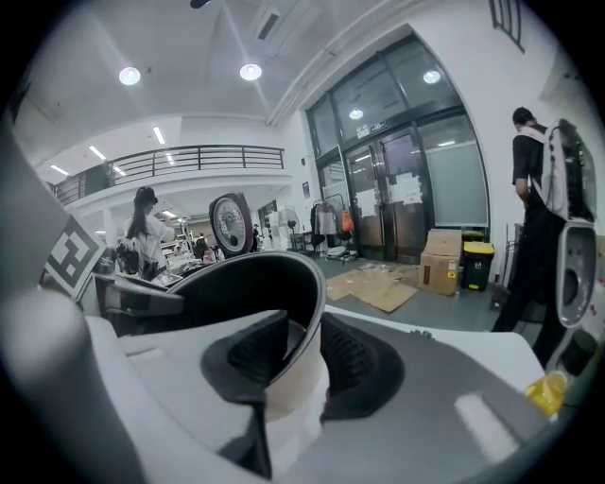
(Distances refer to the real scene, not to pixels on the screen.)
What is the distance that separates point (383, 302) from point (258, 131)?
5.419m

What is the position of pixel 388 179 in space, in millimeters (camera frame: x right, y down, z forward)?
(1548, -1186, 2300)

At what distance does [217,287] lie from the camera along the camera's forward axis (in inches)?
8.69

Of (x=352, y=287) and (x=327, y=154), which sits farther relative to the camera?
(x=327, y=154)

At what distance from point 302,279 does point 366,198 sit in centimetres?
308.5

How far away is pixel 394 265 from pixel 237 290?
2841mm

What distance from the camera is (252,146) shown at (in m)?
3.711

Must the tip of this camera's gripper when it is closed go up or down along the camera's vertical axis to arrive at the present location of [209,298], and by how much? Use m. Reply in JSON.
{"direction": "down", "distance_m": 0.041}

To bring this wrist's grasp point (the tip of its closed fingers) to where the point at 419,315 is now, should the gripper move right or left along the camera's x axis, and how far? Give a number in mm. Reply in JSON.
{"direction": "right", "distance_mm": 1161}

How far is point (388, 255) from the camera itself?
265.7cm

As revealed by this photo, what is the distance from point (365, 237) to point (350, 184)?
48.65 inches

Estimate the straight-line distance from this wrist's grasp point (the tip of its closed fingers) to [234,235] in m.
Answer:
0.551

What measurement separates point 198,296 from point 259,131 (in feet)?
17.453

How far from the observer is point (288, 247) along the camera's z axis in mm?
4473

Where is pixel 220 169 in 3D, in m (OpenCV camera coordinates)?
(-2.112, -1.857, 3.080)

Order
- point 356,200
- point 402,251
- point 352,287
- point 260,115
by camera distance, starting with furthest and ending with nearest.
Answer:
point 260,115, point 356,200, point 402,251, point 352,287

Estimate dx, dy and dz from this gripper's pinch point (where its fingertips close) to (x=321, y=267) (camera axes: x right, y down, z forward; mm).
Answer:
(382, 481, 2912)

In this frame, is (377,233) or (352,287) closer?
(352,287)

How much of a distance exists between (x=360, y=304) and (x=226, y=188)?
4095 millimetres

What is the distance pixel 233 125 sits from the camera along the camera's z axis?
10.979 feet

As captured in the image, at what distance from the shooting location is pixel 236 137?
3462mm

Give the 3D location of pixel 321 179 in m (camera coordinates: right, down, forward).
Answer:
(0.481, -1.759, 3.717)

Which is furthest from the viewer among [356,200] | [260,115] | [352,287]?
[260,115]

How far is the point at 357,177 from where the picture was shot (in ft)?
9.227

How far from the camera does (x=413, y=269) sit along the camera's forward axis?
2.052 metres

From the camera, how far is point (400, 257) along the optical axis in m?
2.452
